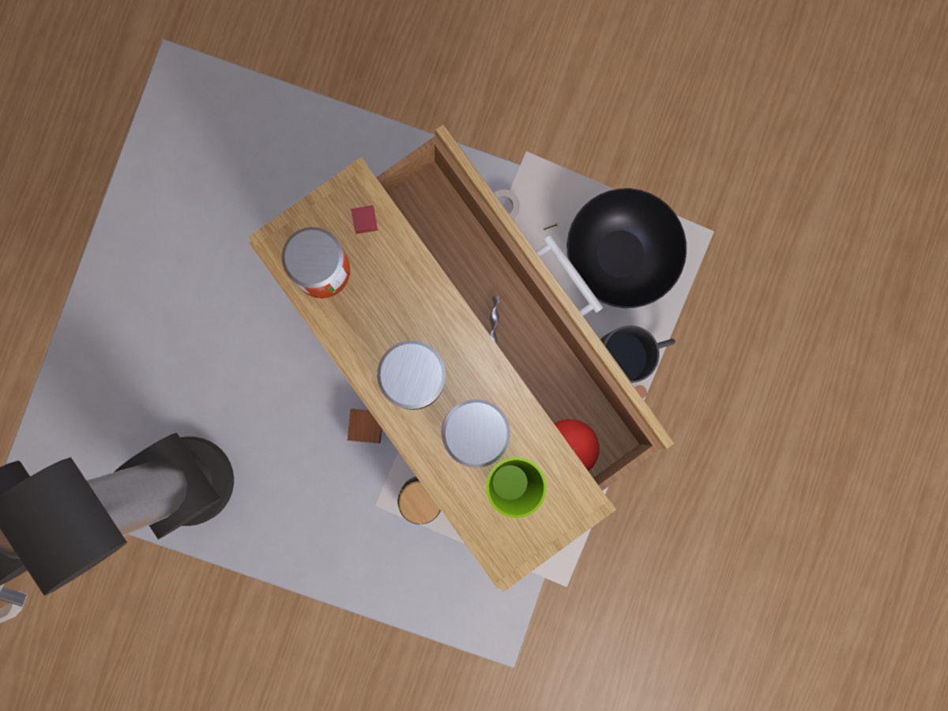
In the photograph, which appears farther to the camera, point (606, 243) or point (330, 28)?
point (330, 28)

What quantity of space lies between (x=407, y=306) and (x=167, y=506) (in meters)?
0.504

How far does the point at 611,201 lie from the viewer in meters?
2.024

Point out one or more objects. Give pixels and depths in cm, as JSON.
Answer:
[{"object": "can", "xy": [411, 374], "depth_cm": 134.9}]

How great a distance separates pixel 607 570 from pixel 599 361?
1525 millimetres

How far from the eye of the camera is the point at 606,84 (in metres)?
3.000

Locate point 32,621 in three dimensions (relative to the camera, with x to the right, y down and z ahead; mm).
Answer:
(-1017, 613, 2891)

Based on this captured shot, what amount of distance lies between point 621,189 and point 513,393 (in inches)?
25.28

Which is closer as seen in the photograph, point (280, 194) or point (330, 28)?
point (280, 194)

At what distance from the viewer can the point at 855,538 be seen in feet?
9.713

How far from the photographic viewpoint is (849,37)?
3024mm

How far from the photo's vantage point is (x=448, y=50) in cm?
299.2

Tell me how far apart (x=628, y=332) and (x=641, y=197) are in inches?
8.59

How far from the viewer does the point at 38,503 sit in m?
1.383

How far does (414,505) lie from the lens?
189.0 cm

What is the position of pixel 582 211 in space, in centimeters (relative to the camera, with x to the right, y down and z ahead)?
(17.3, -23.0, 199.9)

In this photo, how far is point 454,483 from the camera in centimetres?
145.4

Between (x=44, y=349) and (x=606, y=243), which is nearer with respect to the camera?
(x=606, y=243)
